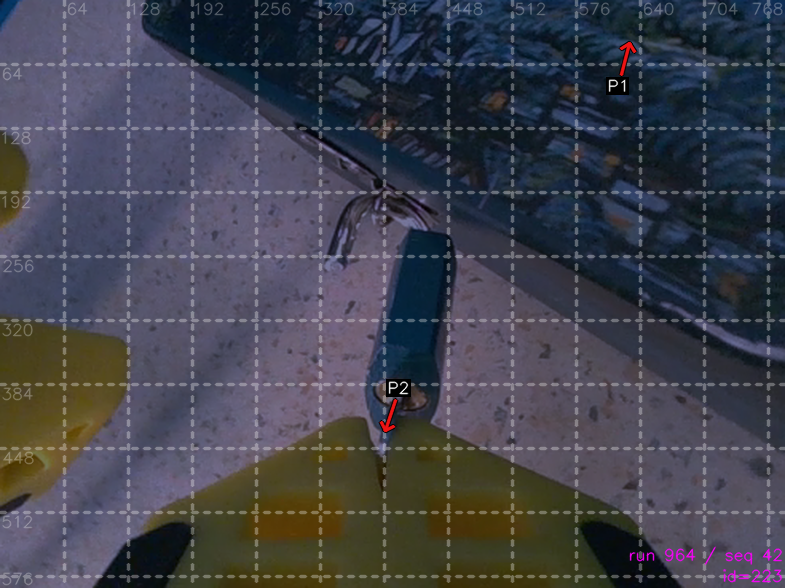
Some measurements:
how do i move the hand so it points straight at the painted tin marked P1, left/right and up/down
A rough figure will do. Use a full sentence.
The lateral and vertical move bringing the gripper in line with the painted tin marked P1 is 30 mm to the right and 58 mm up.
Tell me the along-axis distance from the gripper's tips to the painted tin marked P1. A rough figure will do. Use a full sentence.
Looking down the gripper's axis, the fingertips are behind the painted tin marked P1 by 10 mm.
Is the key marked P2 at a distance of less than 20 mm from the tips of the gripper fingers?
Yes.
